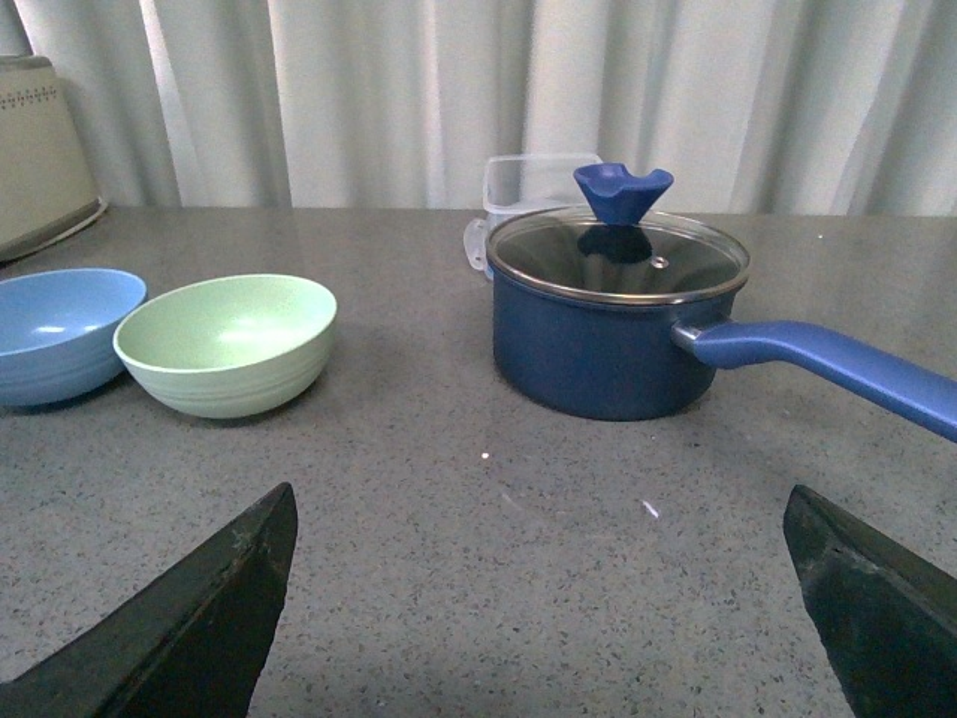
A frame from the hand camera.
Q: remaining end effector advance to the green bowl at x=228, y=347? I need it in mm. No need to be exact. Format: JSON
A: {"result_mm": 307}
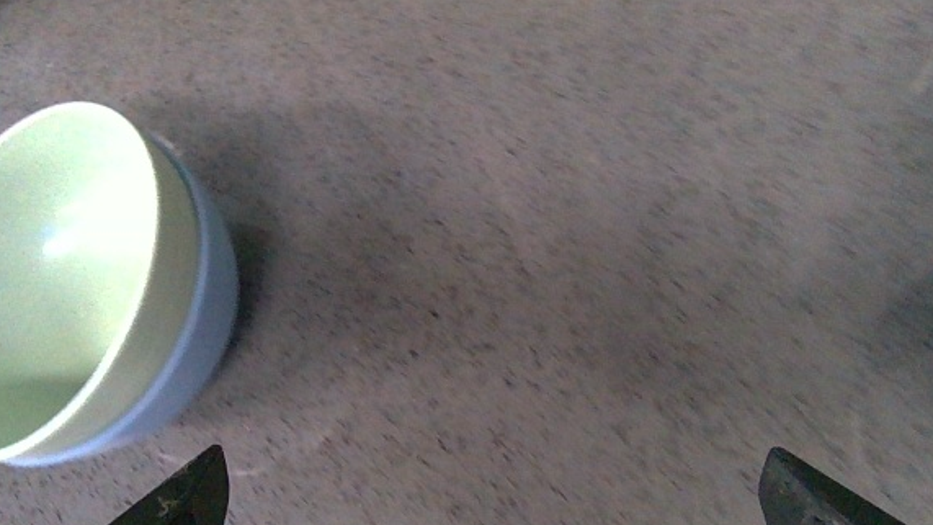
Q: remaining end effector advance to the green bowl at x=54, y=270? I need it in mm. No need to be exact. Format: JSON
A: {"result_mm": 186}
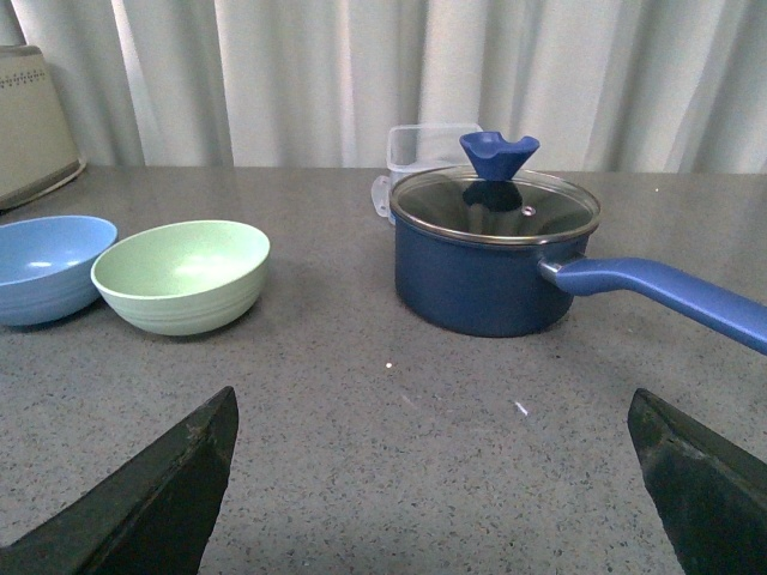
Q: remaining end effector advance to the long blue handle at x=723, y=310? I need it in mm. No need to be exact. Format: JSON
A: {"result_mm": 130}
